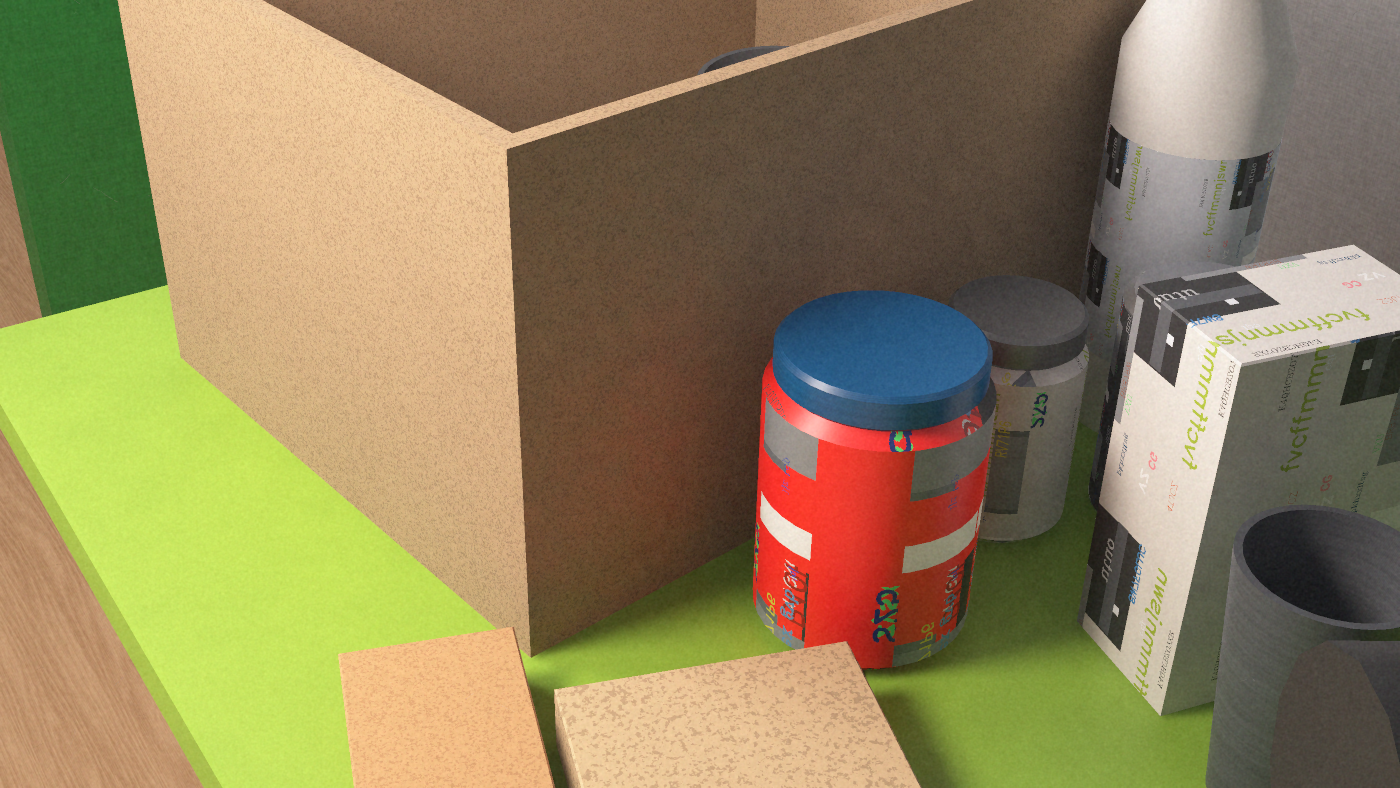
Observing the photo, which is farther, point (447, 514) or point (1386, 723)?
point (447, 514)

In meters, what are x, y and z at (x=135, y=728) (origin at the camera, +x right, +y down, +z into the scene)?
(-0.666, 0.395, 1.946)

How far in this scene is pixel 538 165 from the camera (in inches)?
21.72

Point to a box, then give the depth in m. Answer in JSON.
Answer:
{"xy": [1235, 446], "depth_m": 0.570}

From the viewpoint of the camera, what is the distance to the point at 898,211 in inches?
27.46

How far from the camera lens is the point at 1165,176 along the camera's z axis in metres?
0.722

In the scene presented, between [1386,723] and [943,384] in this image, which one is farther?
[943,384]

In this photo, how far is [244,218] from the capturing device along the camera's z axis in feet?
2.366

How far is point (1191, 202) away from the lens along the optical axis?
28.50 inches

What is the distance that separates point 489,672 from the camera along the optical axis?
61.1 centimetres

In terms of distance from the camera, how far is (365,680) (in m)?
0.606

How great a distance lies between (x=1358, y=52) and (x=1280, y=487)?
0.532 meters

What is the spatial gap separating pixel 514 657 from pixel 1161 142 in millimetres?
355

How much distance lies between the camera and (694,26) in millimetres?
978

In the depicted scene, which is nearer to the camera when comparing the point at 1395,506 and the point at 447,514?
the point at 1395,506

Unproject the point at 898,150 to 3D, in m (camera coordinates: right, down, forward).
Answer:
(0.082, -0.100, 0.680)

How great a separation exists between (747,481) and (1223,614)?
20.2cm

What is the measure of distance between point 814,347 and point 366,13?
343mm
